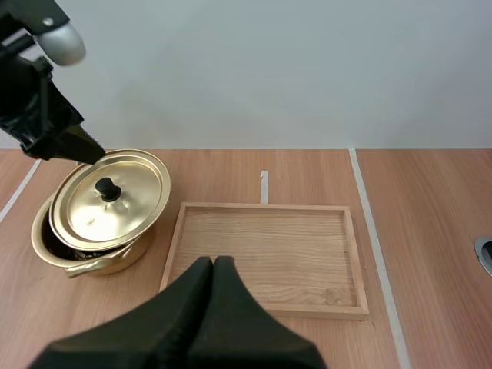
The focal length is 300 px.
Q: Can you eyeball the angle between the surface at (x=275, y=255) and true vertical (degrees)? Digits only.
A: 90
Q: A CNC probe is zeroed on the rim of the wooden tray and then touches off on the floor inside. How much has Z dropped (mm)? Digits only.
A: 16
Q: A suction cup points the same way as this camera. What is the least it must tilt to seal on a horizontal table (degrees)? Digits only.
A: 40
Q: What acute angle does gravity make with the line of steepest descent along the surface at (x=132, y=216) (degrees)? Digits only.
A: 86
